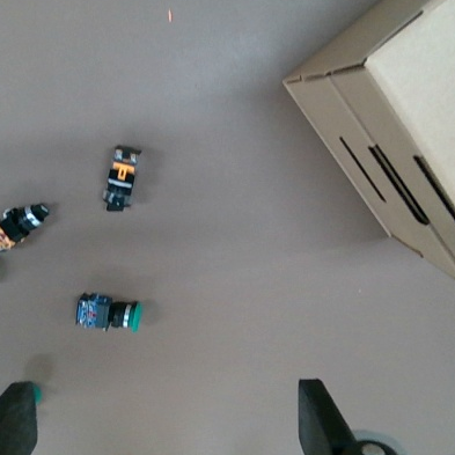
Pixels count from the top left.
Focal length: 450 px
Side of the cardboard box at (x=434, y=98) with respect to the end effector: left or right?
right

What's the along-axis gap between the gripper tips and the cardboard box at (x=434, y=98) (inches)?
5.2

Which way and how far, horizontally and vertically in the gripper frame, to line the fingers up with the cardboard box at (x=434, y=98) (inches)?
6.4 right and 4.9 up

